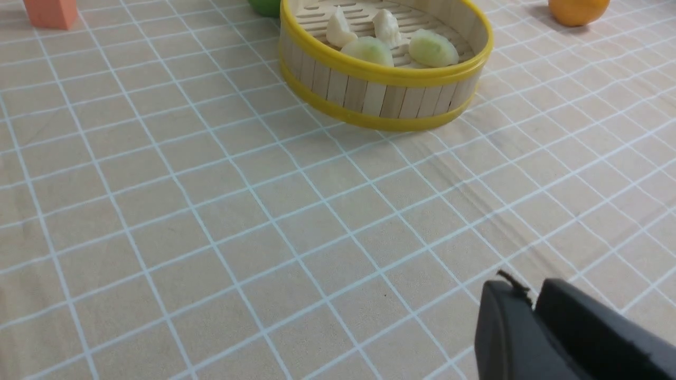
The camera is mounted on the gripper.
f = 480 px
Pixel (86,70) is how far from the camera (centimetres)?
46.3 centimetres
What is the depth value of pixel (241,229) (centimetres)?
36.3 centimetres
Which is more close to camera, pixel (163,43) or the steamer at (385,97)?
The steamer at (385,97)
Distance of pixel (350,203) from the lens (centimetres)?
39.6 centimetres
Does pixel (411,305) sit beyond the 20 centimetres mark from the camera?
Yes
